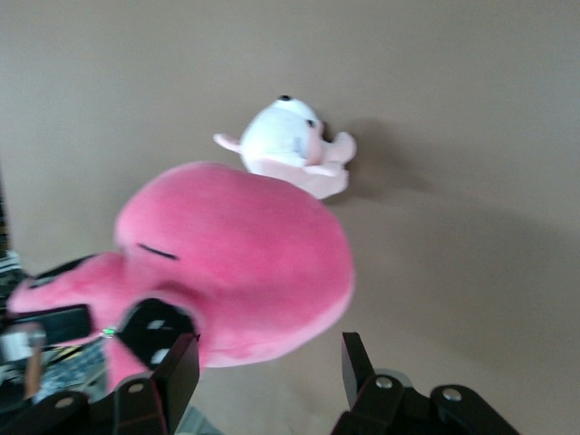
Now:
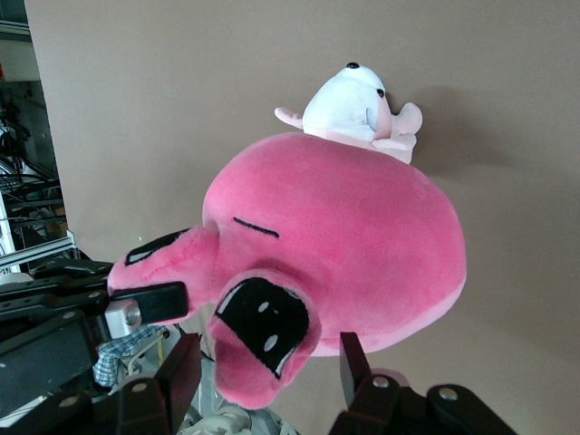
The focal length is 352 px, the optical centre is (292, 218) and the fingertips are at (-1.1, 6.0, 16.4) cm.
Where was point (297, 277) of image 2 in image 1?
[192, 296]
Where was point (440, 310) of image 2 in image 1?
[328, 318]
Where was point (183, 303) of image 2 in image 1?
[87, 324]
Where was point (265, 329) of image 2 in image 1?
[154, 344]
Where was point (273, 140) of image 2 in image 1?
[182, 169]
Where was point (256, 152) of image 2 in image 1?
[164, 182]
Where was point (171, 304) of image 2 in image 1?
[75, 325]
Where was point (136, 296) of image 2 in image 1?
[39, 319]
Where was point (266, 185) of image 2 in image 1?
[169, 213]
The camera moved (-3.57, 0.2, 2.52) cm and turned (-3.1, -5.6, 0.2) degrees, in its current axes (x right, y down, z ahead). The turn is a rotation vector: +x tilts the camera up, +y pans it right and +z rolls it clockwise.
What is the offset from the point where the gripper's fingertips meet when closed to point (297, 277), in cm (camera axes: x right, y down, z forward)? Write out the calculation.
In image 1: (192, 296)
Lens distortion: small
Without the rotation = (192, 296) rotated by (3.1, 5.6, -0.2) degrees = (229, 275)
Parallax in x = 229 - 297 = -68 px
Pixels from centre = 229 - 292 = -63 px
Depth = (focal length * move right - pixels from centre * move ahead) / parallax = (352 * (-3.57) - (-63) * 2.52) / (-68) = (-1256.64 - (-158.76)) / (-68) = -1097.88 / (-68) = 16.1 cm
Right of the camera = (x - centre x) * depth / focal length = (297 - 292) * 16.1 / 352 = 0.2 cm
Down from the camera = (y - centre y) * depth / focal length = (277 - 218) * 16.1 / 352 = 2.7 cm
Offset = (right, down, depth) - fingertips = (0.2, 2.7, 16.1) - (-1.1, 6.0, 16.4) = (1.3, -3.3, -0.3) cm
If I closed now, would that point be between the fingertips? no
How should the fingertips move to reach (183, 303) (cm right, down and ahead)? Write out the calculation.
In image 1: (87, 324)
Lens distortion: small
Without the rotation = (87, 324) rotated by (3.1, 5.6, -0.2) degrees = (134, 300)
Parallax in x = 134 - 183 = -49 px
Pixels from centre = 134 - 292 = -158 px
Depth = (focal length * move right - pixels from centre * move ahead) / parallax = (352 * (-3.57) - (-158) * 2.52) / (-49) = (-1256.64 - (-398.16)) / (-49) = -858.48 / (-49) = 17.5 cm
Right of the camera = (x - centre x) * depth / focal length = (183 - 292) * 17.5 / 352 = -5.4 cm
Down from the camera = (y - centre y) * depth / focal length = (303 - 218) * 17.5 / 352 = 4.2 cm
Offset = (right, down, depth) - fingertips = (-5.4, 4.2, 17.5) - (-1.1, 6.0, 16.4) = (-4.3, -1.8, 1.1) cm
If I closed now, would that point be between the fingertips? maybe
